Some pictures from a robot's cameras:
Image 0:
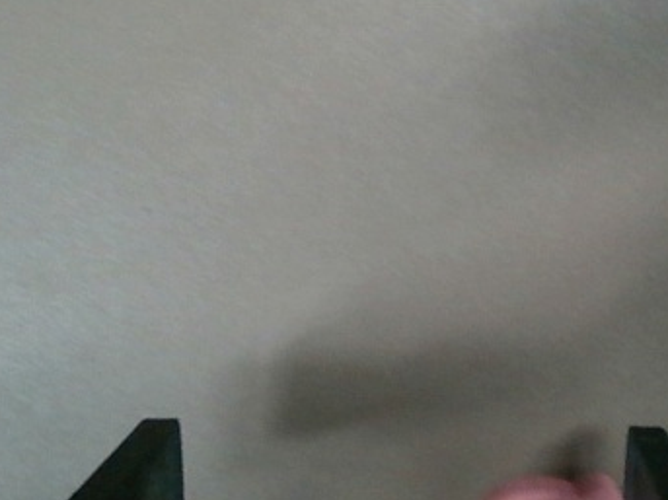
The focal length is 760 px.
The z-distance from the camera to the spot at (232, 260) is eighteen centimetres.
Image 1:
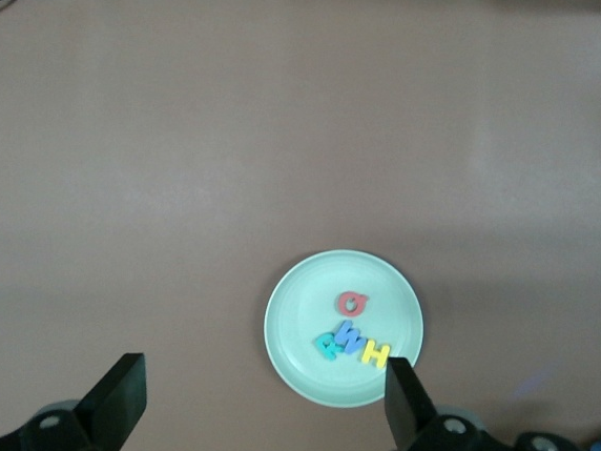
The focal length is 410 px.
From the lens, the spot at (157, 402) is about fifty-five centimetres away.
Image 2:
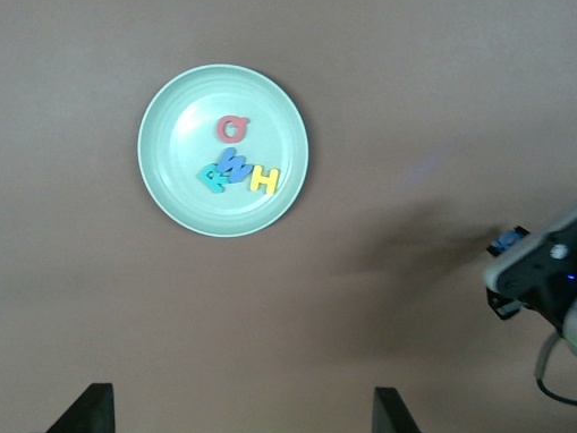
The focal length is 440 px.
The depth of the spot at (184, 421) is sixty-three centimetres.
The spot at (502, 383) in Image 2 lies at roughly sixty-three centimetres from the camera.
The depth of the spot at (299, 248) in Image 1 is fifty-four centimetres.
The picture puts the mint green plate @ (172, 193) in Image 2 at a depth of fifty-four centimetres.
